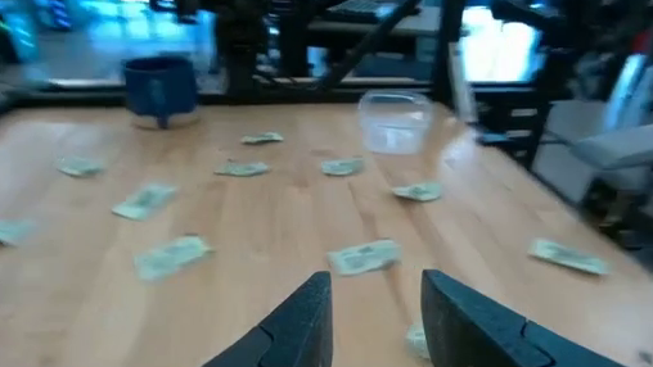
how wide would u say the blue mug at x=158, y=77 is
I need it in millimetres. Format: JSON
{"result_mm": 94}

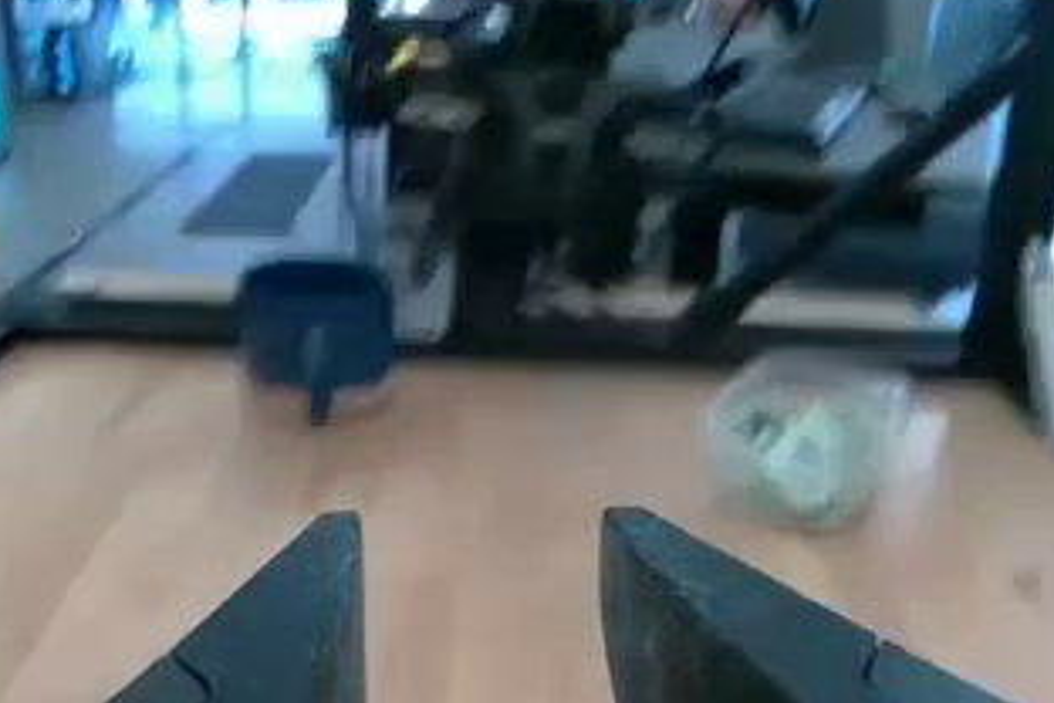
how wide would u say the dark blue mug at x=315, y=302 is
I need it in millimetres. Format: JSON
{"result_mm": 98}

